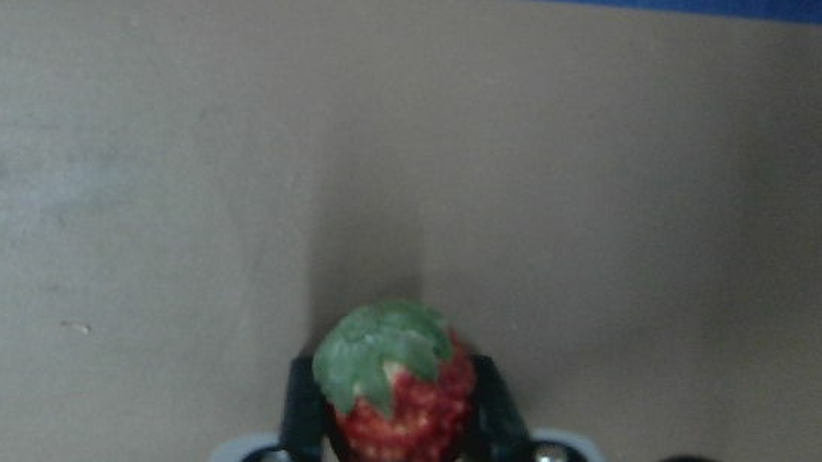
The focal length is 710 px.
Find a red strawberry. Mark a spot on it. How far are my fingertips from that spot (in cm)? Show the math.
Where the fingertips would meet: pixel (391, 401), depth ~ 16.0 cm
Red strawberry: pixel (394, 373), depth ~ 12.8 cm
Ahead = object depth - fingertip depth = 12.8 - 16.0 = -3.2 cm
Right of the fingertips ~ -0.2 cm
Down from the fingertips ~ -1.7 cm
Total distance = sqrt(ahead**2 + right**2 + down**2) = sqrt((-3.2)**2 + (-0.2)**2 + (-1.7)**2) = 3.6 cm
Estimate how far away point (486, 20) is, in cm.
13.8
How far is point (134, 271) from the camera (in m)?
0.148
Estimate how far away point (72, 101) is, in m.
0.141
